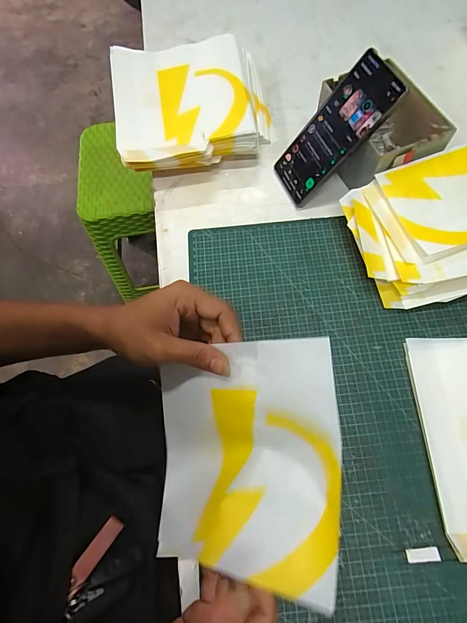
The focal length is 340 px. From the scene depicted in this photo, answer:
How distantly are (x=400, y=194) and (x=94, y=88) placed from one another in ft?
6.137

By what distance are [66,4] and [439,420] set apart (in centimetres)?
290.4

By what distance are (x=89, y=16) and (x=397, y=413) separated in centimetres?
253.1

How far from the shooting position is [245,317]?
1.275ft

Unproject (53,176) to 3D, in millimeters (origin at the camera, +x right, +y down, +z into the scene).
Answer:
(-750, -565, 1427)

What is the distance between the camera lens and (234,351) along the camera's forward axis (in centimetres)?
28.3

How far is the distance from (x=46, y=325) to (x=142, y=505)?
275 mm

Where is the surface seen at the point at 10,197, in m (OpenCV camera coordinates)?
(-0.922, -0.474, 1.422)

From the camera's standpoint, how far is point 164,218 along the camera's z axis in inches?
17.54

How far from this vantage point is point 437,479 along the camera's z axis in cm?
31.2

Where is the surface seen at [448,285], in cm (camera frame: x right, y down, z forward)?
(23.2, -2.8, 36.5)

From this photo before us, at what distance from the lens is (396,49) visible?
0.558 meters

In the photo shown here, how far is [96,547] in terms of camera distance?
1.303 ft

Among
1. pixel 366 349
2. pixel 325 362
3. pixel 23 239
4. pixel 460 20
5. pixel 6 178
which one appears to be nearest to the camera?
pixel 325 362

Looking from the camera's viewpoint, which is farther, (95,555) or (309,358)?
(95,555)

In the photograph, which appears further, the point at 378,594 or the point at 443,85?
the point at 443,85

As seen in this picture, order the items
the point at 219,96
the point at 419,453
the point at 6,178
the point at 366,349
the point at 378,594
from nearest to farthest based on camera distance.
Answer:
1. the point at 378,594
2. the point at 419,453
3. the point at 366,349
4. the point at 219,96
5. the point at 6,178

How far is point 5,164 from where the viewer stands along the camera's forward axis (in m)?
1.501

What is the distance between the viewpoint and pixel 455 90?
1.691 feet

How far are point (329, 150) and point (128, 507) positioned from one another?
499 millimetres

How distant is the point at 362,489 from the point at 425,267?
22.9 cm

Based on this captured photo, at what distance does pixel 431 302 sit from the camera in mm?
369

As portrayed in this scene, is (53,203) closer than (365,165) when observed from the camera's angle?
No
